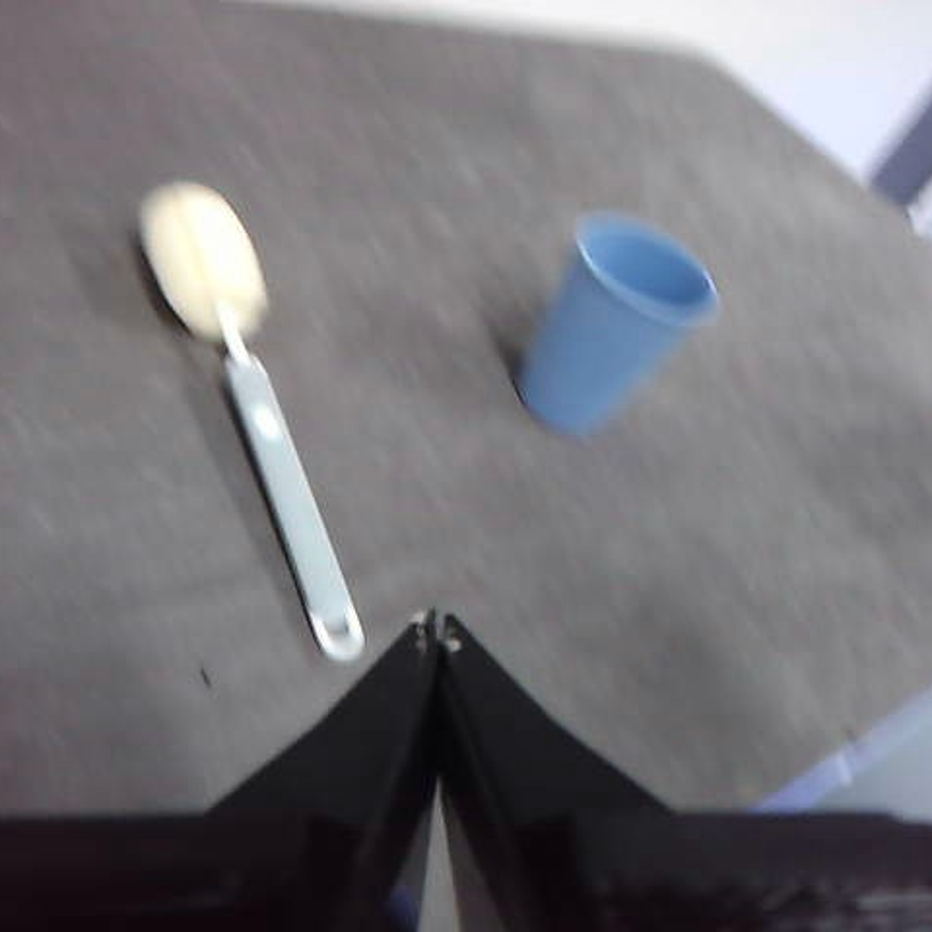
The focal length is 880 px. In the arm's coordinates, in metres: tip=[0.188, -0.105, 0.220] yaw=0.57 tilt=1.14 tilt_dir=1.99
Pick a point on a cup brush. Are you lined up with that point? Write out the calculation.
Cup brush: at (268, 430)
Spot straight below the gripper: below the picture
Gap right in the picture ≈ -0.021 m
Gap up in the picture ≈ 0.228 m
Picture right, in the arm's axes = (cos(yaw), sin(yaw)) = (cos(0.57), sin(0.57)) = (0.842, 0.540)
Picture up, in the arm's axes = (-sin(yaw), cos(yaw)) = (-0.540, 0.842)
Move = gap right × picture right + gap up × picture up = -0.021 × (0.842, 0.540) + 0.228 × (-0.540, 0.842) = (-0.141, 0.181) m
Goal = tip + move = (0.188, -0.105) + (-0.141, 0.181) = (0.047, 0.076) m
Length of the move = √((-0.141)² + 0.181²) = 0.229 m
Lined up (within 0.02 m)? 0.229 ≥ 0.02, so no
